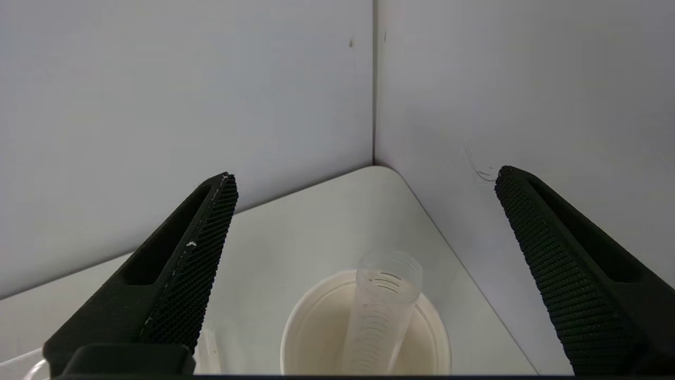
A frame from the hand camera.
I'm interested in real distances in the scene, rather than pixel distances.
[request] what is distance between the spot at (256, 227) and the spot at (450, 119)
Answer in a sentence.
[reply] The vector from the spot at (256, 227) to the spot at (450, 119) has a length of 19.0 centimetres.
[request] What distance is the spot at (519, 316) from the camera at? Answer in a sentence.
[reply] In this image, the depth of the spot at (519, 316) is roughly 21.9 centimetres.
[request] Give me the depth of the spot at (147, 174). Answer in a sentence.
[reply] In camera coordinates, the spot at (147, 174) has a depth of 26.5 centimetres.
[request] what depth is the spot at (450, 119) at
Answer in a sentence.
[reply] The camera sees the spot at (450, 119) at a depth of 21.2 centimetres.
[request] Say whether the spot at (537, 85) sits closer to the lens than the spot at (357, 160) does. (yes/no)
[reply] Yes.
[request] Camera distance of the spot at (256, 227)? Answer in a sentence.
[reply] The estimated depth of the spot at (256, 227) from the camera is 31.0 centimetres.
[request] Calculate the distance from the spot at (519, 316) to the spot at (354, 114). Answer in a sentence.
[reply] Going straight from the spot at (519, 316) to the spot at (354, 114) covers 20.3 centimetres.
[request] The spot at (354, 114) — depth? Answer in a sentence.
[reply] The range from the camera to the spot at (354, 114) is 30.9 centimetres.
